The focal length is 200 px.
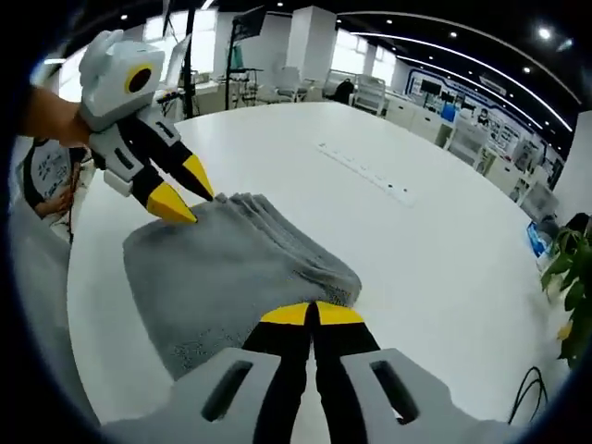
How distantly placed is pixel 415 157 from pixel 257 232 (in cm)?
52.4

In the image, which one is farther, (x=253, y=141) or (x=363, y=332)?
(x=253, y=141)

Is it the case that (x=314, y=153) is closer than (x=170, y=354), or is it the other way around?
(x=170, y=354)

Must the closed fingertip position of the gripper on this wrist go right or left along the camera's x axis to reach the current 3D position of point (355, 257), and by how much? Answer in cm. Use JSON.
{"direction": "right", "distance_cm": 4.7}

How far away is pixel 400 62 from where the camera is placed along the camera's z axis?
174.36 inches

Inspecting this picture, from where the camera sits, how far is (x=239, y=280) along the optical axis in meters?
0.150

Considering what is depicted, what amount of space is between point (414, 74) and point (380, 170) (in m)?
7.249

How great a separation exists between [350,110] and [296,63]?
12.099 feet

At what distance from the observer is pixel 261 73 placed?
3567 mm

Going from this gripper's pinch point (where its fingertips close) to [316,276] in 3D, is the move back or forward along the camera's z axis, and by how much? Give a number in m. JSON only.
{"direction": "forward", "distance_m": 0.021}

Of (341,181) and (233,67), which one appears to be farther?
(233,67)

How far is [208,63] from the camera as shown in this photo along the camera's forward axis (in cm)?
289.2

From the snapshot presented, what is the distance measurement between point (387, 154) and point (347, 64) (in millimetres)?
5523

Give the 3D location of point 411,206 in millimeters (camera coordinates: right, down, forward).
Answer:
(186, -17, 309)

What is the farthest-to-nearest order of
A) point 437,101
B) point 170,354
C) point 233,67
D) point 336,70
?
1. point 437,101
2. point 336,70
3. point 233,67
4. point 170,354

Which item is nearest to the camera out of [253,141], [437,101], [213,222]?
[213,222]

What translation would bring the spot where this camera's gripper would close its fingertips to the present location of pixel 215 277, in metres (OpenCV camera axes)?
(-0.089, -0.003, 0.022)

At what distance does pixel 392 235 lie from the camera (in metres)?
0.252

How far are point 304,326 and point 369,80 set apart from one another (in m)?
3.126

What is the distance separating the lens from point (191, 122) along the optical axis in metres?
0.555

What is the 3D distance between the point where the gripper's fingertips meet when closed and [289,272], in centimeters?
3.8

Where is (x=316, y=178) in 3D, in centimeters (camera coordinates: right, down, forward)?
(1.9, -6.7, 33.5)

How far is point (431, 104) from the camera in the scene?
12.435ft

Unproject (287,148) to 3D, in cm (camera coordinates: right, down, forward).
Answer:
(-4.1, -15.2, 41.7)

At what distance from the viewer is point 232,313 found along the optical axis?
0.128 metres

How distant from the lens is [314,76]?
3.637 meters

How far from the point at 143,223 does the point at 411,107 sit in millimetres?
2846
